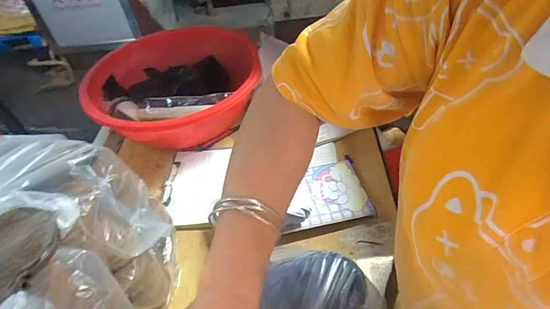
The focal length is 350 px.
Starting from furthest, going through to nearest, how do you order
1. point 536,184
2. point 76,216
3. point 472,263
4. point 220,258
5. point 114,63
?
point 114,63
point 76,216
point 220,258
point 472,263
point 536,184

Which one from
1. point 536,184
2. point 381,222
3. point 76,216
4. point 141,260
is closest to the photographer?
point 536,184

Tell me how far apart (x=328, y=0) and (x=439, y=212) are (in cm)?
74.5

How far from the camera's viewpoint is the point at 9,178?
42.1 centimetres

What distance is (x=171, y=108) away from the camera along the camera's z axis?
80.3 centimetres

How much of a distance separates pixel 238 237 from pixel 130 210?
0.979 ft

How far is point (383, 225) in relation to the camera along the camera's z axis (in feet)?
2.046

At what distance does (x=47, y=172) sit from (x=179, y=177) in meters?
0.332

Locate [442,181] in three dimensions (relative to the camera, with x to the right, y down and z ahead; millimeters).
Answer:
(109, 18, 229)

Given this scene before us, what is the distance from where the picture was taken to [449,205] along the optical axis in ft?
0.741

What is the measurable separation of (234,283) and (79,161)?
0.303 m

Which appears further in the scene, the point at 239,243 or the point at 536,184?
the point at 239,243

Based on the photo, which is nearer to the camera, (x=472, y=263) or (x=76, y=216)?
(x=472, y=263)

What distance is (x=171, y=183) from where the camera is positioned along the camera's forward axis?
0.744 meters

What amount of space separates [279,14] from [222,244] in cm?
73.2

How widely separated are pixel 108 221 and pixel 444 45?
0.437 meters

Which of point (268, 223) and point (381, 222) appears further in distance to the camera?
point (381, 222)

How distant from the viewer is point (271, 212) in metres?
0.290

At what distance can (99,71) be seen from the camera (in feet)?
3.079

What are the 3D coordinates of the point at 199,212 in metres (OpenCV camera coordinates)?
(-0.147, 0.114, 0.690)

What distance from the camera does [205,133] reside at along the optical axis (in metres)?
0.780

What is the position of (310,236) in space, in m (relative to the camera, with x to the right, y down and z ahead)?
(0.063, 0.147, 0.626)

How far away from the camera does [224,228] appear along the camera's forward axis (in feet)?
0.928
